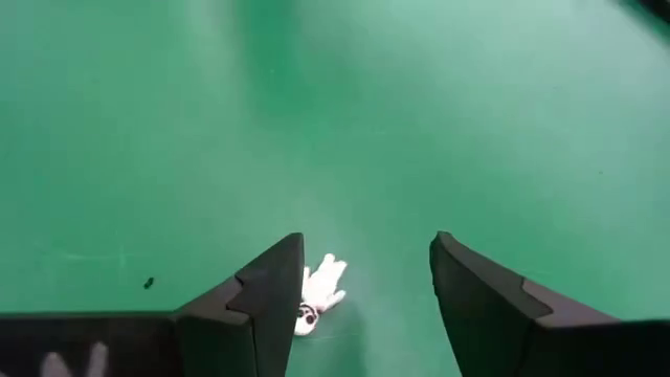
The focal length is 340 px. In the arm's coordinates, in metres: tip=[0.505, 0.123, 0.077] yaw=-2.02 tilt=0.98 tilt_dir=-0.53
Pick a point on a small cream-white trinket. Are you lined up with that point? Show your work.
Small cream-white trinket: at (317, 293)
Where the gripper would land, going straight down: (350, 291)
Gap right in the picture ≈ -0.013 m
Gap up in the picture ≈ -0.002 m
Picture right, in the arm's axes = (cos(yaw), sin(yaw)) = (cos(-2.02), sin(-2.02)) = (-0.434, -0.901)
Picture up, in the arm's axes = (-sin(yaw), cos(yaw)) = (0.901, -0.434)
Move = gap right * picture right + gap up * picture up = -0.013 * (-0.434, -0.901) + (-0.002) * (0.901, -0.434) = (0.004, 0.013) m
Goal = tip + move = (0.505, 0.123) + (0.004, 0.013) = (0.509, 0.136) m
Length of the move = sqrt(0.004^2 + 0.013^2) = 0.014 m
Lined up (within 0.02 m)? 0.014 < 0.02, so yes
